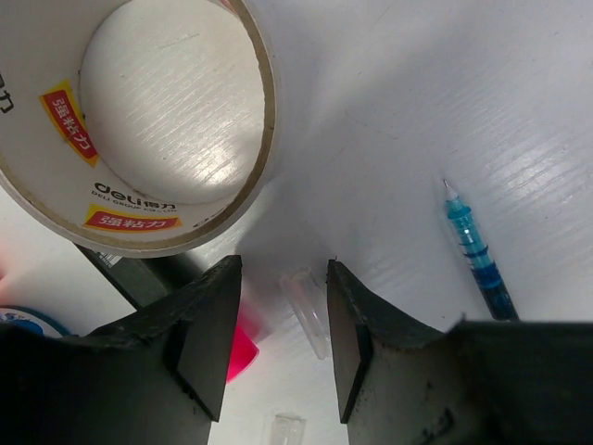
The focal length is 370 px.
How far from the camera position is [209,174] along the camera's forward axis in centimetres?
14.2

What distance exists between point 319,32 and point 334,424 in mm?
171

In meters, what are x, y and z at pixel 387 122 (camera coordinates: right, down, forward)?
(0.033, -0.038, 0.133)

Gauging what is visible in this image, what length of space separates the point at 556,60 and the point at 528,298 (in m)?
0.092

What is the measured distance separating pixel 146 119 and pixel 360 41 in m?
0.083

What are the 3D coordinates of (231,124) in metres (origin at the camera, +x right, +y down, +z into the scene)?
(-0.024, -0.038, 0.136)

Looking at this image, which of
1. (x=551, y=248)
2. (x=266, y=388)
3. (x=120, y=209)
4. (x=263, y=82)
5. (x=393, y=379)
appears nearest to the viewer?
(x=393, y=379)

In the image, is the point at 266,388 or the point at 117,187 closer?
the point at 117,187

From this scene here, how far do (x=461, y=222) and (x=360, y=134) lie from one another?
5.0 cm

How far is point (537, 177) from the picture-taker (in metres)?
0.136

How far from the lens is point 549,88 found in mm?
127

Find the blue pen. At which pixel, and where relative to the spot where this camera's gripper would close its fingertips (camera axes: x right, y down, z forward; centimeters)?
(477, 261), offset (7.7, -0.3, -0.8)

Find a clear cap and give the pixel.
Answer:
(311, 313)

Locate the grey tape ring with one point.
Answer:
(139, 120)

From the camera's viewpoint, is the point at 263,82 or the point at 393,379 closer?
the point at 393,379

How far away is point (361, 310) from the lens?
90 millimetres

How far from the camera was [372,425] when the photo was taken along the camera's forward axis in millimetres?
70

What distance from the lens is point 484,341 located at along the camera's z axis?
33 millimetres

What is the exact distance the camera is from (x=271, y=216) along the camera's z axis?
0.146m

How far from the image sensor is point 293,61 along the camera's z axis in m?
0.128

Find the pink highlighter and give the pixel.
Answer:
(239, 345)
